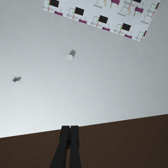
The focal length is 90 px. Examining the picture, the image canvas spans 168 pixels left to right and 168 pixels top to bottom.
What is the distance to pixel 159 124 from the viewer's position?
1.206 meters

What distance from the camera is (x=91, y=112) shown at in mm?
356

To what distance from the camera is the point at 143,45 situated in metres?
0.299

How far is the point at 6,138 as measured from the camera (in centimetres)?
109.9

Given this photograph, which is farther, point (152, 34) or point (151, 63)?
point (151, 63)

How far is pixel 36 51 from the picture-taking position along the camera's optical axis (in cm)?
27.5

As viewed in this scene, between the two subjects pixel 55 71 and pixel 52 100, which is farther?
pixel 52 100

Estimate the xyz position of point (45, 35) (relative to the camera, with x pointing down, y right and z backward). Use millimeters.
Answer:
(-142, -113, -264)

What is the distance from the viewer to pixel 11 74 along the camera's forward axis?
28.8 cm

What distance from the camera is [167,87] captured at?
349 mm

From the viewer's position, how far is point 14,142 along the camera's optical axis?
3.702 feet

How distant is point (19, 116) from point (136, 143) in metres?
1.468

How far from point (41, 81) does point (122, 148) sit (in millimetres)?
1458

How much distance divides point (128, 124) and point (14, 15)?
4.425ft

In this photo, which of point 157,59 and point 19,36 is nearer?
point 19,36

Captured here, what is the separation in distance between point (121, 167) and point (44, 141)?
115.9 cm

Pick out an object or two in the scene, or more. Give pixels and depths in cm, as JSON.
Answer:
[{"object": "cap", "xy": [70, 57], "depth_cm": 27.5}, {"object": "bolt", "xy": [14, 80], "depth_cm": 28.6}]

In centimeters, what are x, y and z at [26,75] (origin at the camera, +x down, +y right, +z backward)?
(-2.9, -18.9, -29.3)
